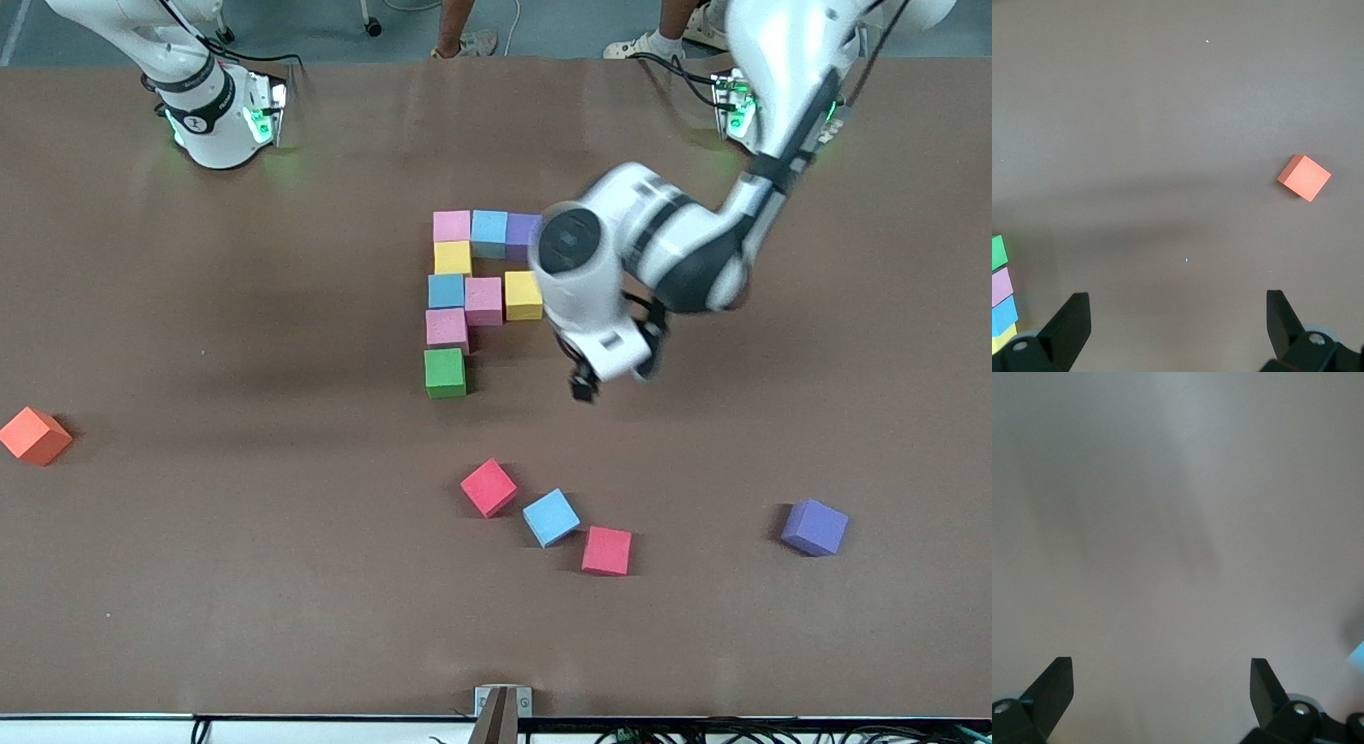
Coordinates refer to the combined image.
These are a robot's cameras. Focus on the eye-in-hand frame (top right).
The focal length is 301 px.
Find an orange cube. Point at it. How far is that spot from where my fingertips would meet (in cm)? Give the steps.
Where the fingertips would meet: at (1178, 296), depth ≈ 16.4 cm
Orange cube: at (1305, 177), depth ≈ 53.0 cm
Forward = object depth - fingertip depth = 53.0 - 16.4 = 36.6 cm
Right of the fingertips ≈ 20.0 cm
Down from the fingertips ≈ -7.8 cm
Total distance = √(forward² + right² + down²) = √(36.6² + 20.0² + (-7.8)²) = 42.4 cm
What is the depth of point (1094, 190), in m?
0.612
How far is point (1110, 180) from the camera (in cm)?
60.7
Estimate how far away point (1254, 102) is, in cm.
57.1
